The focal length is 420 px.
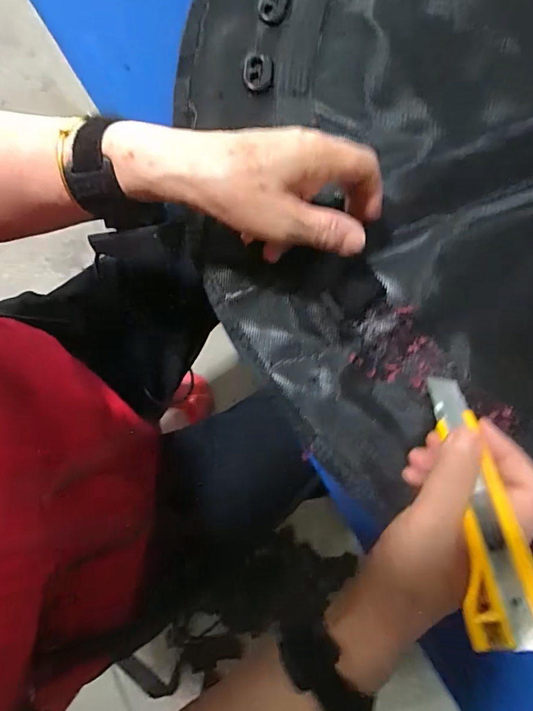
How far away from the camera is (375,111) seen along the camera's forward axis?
1.241 feet

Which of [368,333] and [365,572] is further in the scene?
[368,333]

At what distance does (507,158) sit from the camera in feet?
1.225

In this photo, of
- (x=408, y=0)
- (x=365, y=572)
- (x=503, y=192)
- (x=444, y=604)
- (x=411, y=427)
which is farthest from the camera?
(x=408, y=0)

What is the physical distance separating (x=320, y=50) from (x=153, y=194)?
0.266 m

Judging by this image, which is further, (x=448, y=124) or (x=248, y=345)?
(x=448, y=124)

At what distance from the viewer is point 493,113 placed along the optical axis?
381 mm

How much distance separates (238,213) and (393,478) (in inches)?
8.66

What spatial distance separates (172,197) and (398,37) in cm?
31.6

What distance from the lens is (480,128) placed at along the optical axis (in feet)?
1.244

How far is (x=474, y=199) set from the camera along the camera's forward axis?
363mm

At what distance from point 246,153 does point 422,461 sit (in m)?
0.228

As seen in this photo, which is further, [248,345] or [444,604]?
[248,345]

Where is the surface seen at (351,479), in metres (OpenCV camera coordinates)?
(0.065, 0.095, 0.322)

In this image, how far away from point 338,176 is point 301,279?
0.305ft

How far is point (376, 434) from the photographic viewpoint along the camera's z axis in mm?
324

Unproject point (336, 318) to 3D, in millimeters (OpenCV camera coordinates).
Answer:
(57, -30, 339)

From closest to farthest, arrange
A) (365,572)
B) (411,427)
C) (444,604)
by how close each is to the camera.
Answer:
1. (444,604)
2. (365,572)
3. (411,427)

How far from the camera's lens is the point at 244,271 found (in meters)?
0.350

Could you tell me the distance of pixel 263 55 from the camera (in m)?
0.391

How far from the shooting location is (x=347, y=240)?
28.3 cm

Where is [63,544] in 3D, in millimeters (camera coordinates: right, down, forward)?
(-146, 136, 310)

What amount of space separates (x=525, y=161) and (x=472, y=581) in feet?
1.158
